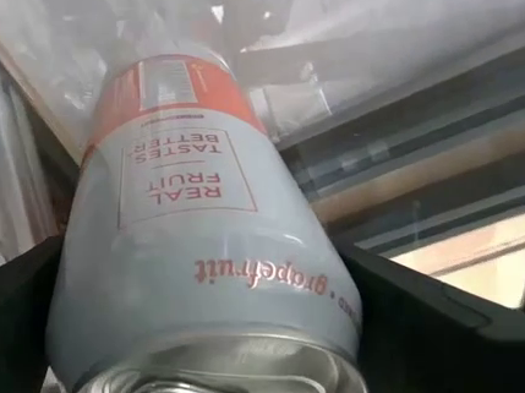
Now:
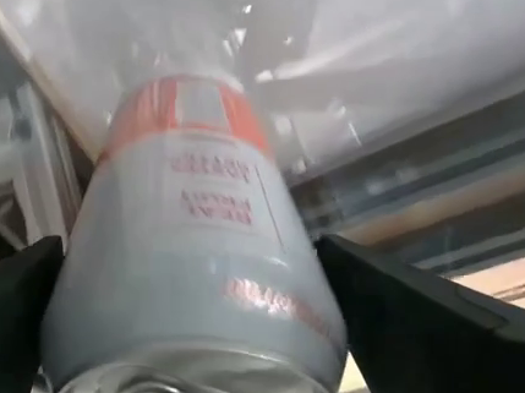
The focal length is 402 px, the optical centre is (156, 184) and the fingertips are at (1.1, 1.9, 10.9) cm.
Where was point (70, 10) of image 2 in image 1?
out of view
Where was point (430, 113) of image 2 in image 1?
[398, 84]
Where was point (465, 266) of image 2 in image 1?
[431, 236]
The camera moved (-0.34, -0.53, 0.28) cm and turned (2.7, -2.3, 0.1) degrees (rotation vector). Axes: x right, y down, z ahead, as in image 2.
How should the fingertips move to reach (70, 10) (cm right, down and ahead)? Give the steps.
Match in image 1: out of view, so can't triangulate
Estimated depth ~ 16.2 cm
Right of the camera = (x - centre x) * depth / focal length = (70 - 156) * 16.2 / 402 = -3.5 cm
Down from the camera = (y - centre y) * depth / focal length = (10 - 184) * 16.2 / 402 = -7.0 cm
From the fingertips = (right, down, depth) - fingertips = (-3.5, -7.0, 16.2) - (1.1, 1.9, 10.9) = (-4.6, -8.9, 5.3) cm
Between the fingers? no
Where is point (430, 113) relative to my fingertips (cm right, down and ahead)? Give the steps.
Match in image 1: (398, 84)
Lens distortion: small
Without the rotation = (398, 84) rotated by (-2.7, 2.3, -0.1) degrees = (418, 101)
Shift in x = 418 - 430 = -12 px
Pixels from centre = 418 - 156 = 262 px
Depth = (focal length * move right - pixels from centre * move ahead) / shift = (402 * (-0.34) - 262 * 0.28) / (-12) = (-136.68 - 73.36) / (-12) = -210.04 / (-12) = 17.5 cm
Right of the camera ~ 12.1 cm
Down from the camera ~ -3.1 cm
From the fingertips = (right, down, depth) - fingertips = (12.1, -3.1, 17.5) - (1.1, 1.9, 10.9) = (11.0, -5.0, 6.6) cm
Between the fingers? no
